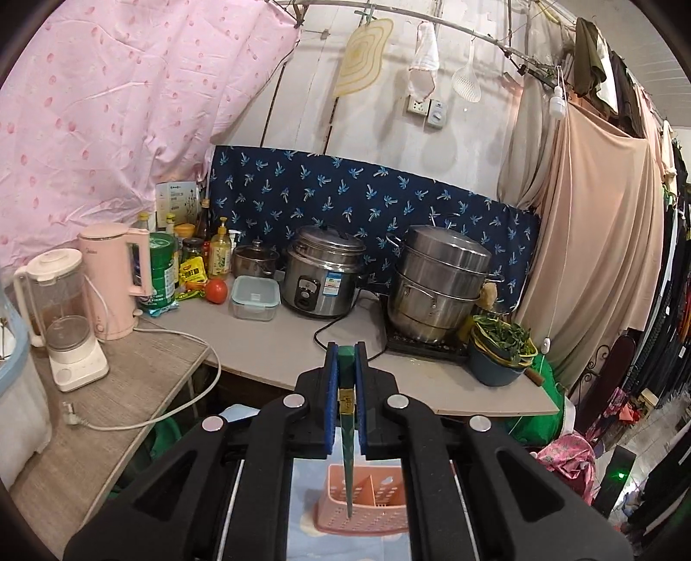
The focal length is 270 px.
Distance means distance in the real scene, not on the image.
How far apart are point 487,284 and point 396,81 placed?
0.93 m

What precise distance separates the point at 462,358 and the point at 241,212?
1025 mm

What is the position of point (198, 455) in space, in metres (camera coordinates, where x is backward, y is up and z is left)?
(-0.046, -0.042, 0.035)

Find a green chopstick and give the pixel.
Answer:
(348, 466)

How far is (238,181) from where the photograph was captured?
0.99 m

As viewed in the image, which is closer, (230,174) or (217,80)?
(217,80)

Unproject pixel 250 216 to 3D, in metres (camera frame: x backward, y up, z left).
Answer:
(-1.062, 0.270, 0.411)

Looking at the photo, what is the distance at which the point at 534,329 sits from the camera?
951mm

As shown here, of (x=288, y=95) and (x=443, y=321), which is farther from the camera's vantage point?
(x=288, y=95)

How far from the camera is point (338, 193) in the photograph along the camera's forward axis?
3.226 feet

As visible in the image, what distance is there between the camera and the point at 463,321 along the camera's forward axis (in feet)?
2.51

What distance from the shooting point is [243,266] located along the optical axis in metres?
0.93

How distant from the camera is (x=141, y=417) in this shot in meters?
0.30

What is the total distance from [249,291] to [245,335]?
0.501 ft

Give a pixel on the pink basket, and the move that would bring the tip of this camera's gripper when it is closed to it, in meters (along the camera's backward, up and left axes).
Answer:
(380, 496), offset (-0.187, -0.313, -0.055)

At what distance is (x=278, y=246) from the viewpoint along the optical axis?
109.5 centimetres

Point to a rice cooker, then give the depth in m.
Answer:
[322, 281], 0.787 m

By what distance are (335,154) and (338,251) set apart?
1.679 ft

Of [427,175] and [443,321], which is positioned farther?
[427,175]

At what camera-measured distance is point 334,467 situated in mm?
279
